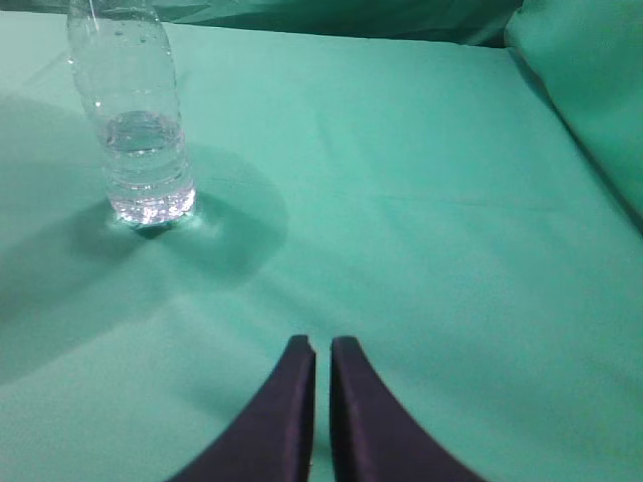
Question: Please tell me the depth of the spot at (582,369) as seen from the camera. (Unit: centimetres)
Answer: 27 centimetres

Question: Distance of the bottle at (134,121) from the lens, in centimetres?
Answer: 30 centimetres

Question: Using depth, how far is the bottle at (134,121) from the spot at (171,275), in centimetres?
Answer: 10 centimetres

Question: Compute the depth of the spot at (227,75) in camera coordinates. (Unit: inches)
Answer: 21 inches

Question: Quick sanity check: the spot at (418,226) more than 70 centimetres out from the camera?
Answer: No

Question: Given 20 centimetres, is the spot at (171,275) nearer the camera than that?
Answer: No

